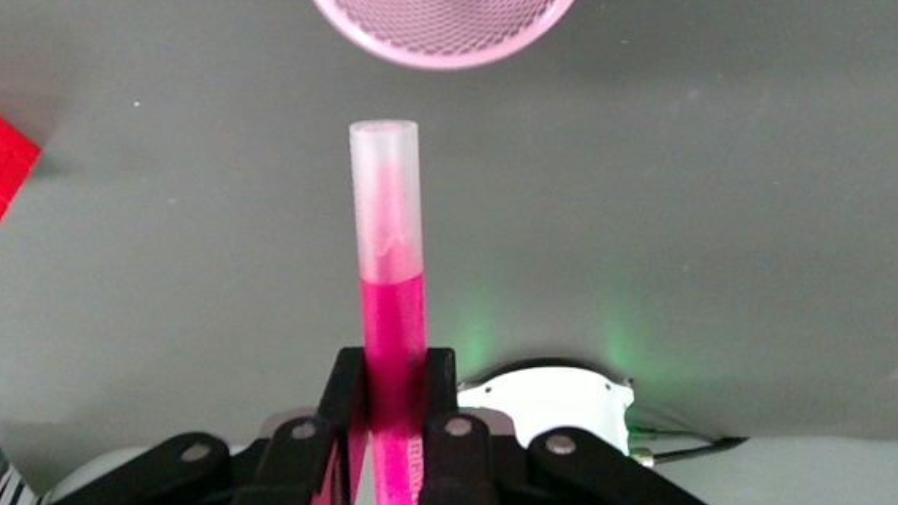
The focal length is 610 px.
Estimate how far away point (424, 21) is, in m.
0.223
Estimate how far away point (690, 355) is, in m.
0.608
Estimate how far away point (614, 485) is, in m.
0.098
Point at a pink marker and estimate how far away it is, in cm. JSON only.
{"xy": [384, 146], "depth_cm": 13.3}
